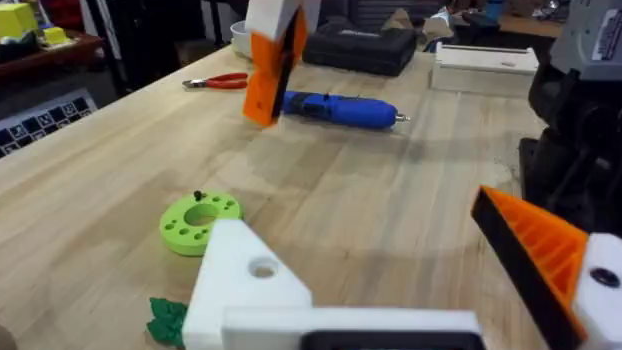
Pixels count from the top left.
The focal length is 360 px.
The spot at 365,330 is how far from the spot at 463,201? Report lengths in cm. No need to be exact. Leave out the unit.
39
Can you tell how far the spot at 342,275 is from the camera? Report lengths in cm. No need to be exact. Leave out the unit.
36
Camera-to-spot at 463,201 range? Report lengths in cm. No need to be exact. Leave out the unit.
45
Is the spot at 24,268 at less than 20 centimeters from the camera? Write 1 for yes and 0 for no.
0
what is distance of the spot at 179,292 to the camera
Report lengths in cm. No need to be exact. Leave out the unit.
34
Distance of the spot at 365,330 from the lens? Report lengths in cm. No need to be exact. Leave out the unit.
10
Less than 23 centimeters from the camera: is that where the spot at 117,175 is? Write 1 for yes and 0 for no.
0
